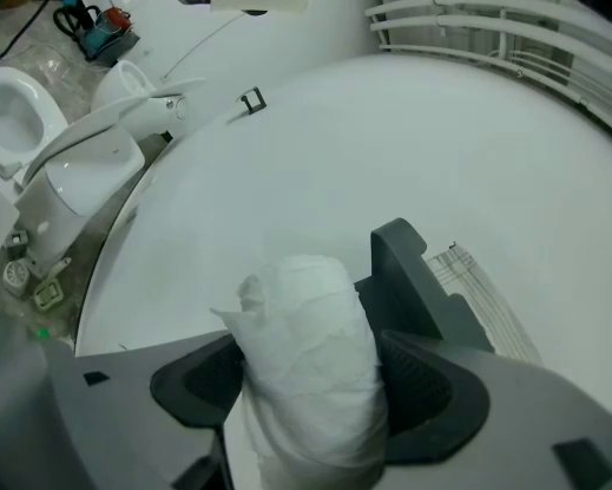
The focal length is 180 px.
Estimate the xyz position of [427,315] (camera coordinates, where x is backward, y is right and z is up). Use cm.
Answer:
(-7.8, 6.3, -3.7)

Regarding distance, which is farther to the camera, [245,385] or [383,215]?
[383,215]

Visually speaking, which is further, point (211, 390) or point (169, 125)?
point (169, 125)

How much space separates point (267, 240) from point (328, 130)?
32.5cm

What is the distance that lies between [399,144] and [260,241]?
0.30 metres

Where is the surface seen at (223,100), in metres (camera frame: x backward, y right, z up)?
(-1.274, -0.759, 1.309)

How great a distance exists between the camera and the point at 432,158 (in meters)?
0.24

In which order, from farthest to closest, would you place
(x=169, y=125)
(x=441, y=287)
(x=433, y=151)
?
(x=169, y=125), (x=433, y=151), (x=441, y=287)

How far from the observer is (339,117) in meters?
0.42

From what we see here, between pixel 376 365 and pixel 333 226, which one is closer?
pixel 376 365

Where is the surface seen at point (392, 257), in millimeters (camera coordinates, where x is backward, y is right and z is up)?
(-104, 53, -8)

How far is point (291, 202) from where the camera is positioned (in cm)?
28.4

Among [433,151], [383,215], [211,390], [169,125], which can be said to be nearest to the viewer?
[211,390]

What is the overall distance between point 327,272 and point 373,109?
0.53m

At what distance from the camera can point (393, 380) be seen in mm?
64

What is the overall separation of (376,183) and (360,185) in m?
0.03

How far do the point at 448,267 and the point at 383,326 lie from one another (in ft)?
0.26

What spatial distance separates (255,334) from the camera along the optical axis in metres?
0.07

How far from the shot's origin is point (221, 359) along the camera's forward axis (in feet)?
0.20

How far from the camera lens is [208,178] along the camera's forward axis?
468 mm

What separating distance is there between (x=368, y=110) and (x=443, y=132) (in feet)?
0.73

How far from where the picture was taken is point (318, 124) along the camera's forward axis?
16.85 inches

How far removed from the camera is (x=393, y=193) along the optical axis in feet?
0.75
